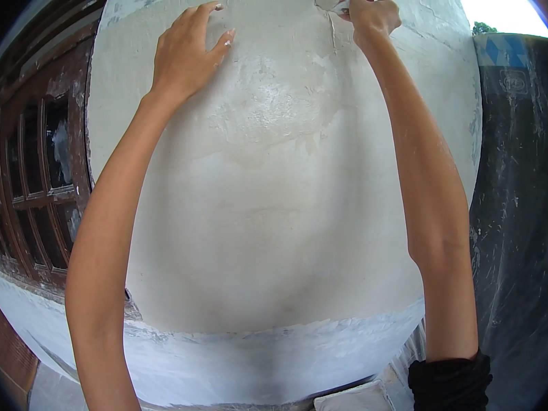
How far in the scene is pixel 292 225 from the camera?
339 mm

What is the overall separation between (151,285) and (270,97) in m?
0.387

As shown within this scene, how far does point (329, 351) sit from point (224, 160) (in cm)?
60.2

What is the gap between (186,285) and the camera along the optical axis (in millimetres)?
345

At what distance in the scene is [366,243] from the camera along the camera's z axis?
0.378 meters

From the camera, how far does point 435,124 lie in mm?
143

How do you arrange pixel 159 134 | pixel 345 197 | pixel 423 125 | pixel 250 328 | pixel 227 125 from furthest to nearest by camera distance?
pixel 250 328 > pixel 345 197 > pixel 227 125 > pixel 159 134 > pixel 423 125

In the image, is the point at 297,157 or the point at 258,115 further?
the point at 297,157

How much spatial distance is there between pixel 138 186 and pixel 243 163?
15.7 cm

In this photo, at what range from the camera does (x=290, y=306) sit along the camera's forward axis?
404mm

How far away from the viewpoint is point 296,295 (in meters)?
0.393

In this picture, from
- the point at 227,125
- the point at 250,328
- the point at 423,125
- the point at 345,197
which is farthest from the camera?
the point at 250,328

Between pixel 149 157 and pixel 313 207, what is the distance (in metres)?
0.249

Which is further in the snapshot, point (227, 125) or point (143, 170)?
point (227, 125)

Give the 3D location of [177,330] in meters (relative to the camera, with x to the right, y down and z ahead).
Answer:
(-0.227, 0.289, 0.391)

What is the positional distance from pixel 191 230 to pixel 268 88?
0.790ft

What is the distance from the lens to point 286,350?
470 mm

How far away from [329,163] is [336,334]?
45.2 cm

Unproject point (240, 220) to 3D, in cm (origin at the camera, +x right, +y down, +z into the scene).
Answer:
(-5.1, 2.2, 32.0)

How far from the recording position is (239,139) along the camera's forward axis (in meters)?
0.282

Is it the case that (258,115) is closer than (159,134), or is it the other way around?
(159,134)

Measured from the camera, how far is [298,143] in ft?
0.973

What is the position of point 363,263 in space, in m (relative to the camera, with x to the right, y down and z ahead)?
(0.185, 0.120, 0.395)
